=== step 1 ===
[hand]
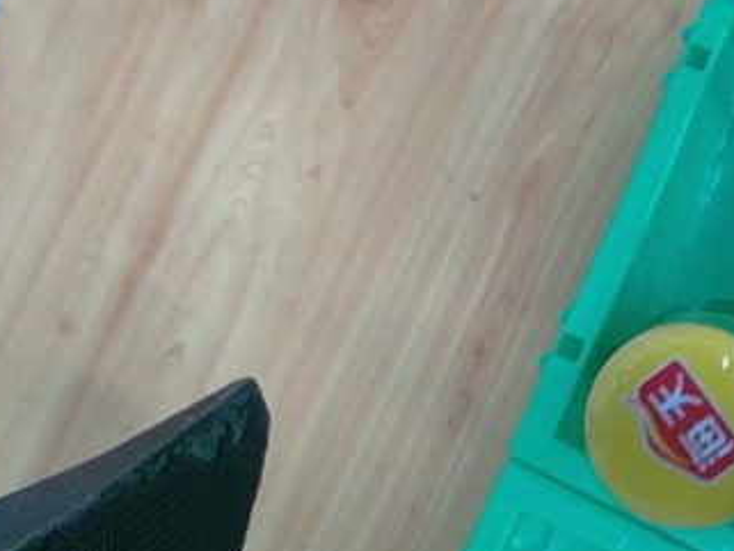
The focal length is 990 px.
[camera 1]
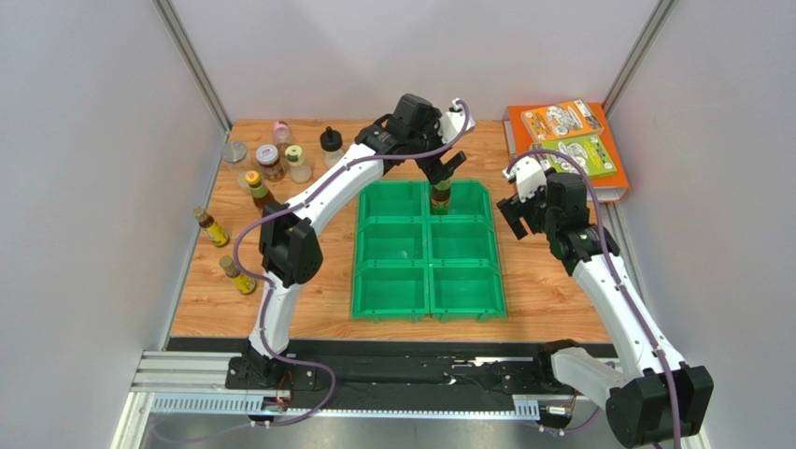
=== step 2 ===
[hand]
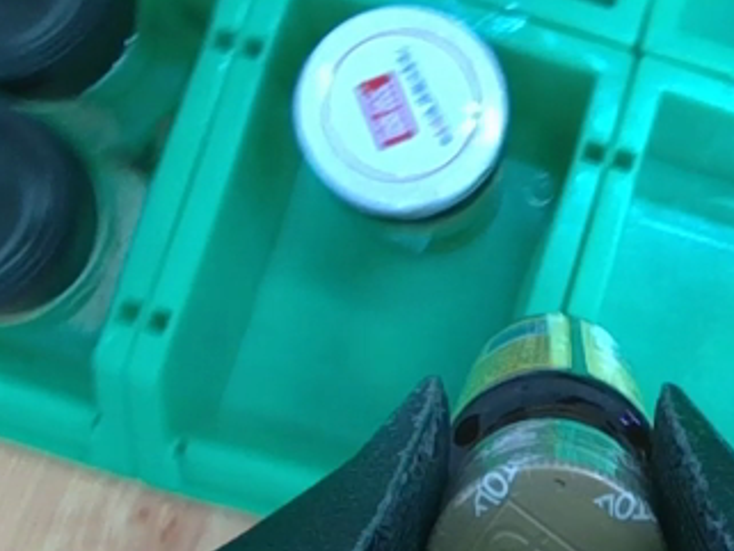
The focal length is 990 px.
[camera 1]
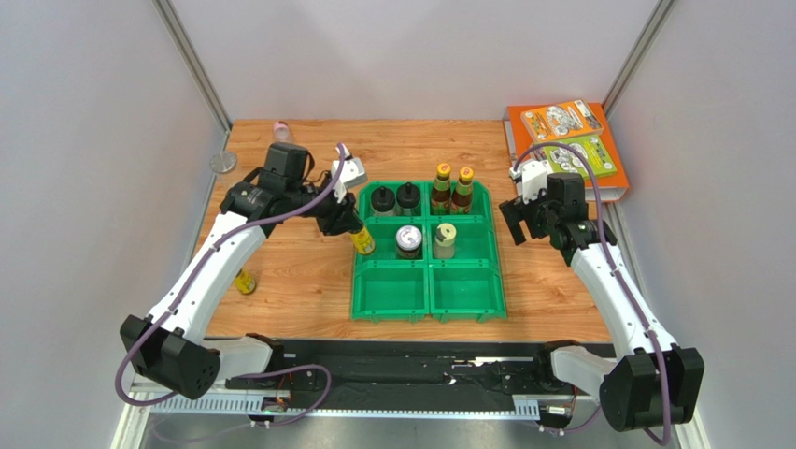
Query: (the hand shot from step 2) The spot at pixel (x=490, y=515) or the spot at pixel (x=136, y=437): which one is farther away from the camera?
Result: The spot at pixel (x=136, y=437).
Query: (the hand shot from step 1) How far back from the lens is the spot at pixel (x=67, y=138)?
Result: Roughly 44.1 centimetres.
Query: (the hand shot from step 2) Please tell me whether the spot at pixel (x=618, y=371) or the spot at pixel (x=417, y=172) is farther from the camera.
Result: The spot at pixel (x=417, y=172).
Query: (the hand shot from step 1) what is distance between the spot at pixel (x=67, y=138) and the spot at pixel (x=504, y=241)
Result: Roughly 19.4 centimetres.
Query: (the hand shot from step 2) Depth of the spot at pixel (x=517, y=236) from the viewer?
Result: Roughly 37.9 centimetres.
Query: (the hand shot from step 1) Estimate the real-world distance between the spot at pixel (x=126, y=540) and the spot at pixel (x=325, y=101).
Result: Roughly 30.4 centimetres.
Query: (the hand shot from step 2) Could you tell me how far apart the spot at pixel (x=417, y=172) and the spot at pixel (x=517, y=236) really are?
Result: Roughly 10.1 centimetres.
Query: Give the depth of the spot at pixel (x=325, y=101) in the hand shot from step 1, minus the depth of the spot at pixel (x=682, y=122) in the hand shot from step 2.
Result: 8.0 centimetres.
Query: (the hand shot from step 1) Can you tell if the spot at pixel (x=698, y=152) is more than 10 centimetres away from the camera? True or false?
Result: True.
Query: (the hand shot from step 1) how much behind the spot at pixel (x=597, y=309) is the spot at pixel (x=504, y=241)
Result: Roughly 9.4 centimetres.
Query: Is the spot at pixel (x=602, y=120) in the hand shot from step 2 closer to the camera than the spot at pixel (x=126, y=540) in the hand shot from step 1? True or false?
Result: False.
